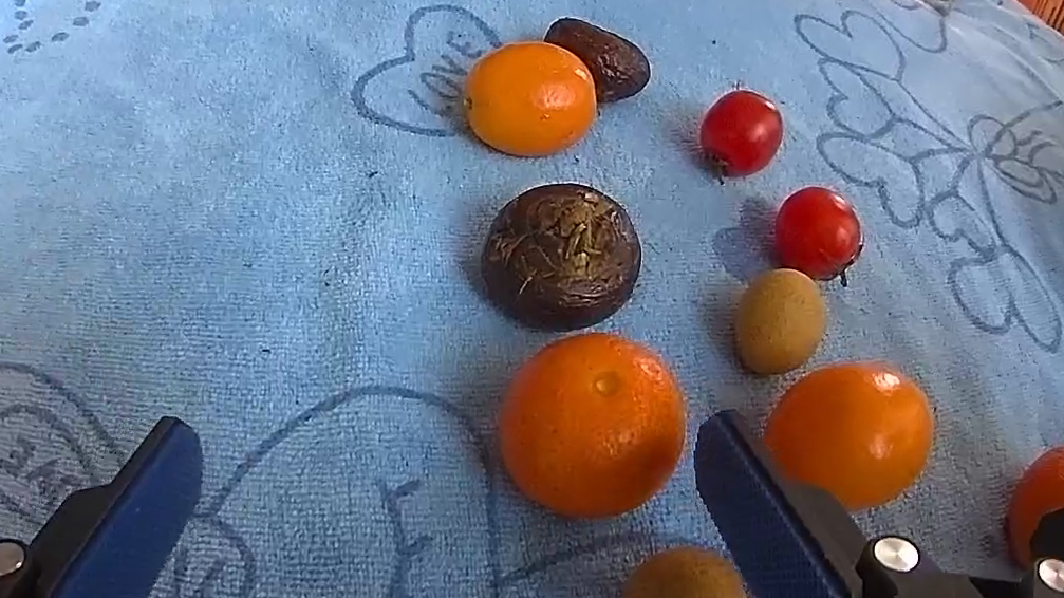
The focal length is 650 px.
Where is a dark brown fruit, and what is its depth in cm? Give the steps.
Pixel: (562, 254)
Endpoints: (482, 257), (640, 257)
Size in pixels = 640 − 482 = 158 px
Actual size ≈ 4.0 cm
Distance from the camera = focal length × actual size ÷ size in pixels = 650 × 4.0 ÷ 158 = 16.5 cm
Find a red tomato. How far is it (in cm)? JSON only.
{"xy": [815, 235], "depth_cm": 16.6}
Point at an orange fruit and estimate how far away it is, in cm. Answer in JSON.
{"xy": [592, 416], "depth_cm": 11.7}
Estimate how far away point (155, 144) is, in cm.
19.9
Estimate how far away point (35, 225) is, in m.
0.17
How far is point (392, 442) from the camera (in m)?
0.14
